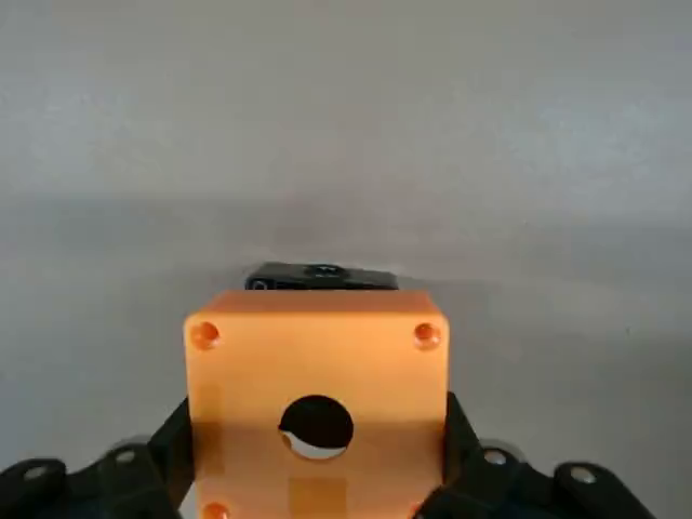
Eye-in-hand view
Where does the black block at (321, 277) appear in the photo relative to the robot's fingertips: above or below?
The black block at (321, 277) appears above the robot's fingertips in the photo.
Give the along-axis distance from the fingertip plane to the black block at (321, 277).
Roughly 0.044m ahead of the tips.
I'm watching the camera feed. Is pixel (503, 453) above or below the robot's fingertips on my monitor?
In the picture, pixel (503, 453) is below the robot's fingertips.
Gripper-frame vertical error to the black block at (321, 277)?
Shift 0.040m up.
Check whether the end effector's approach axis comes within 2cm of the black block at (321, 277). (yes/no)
No
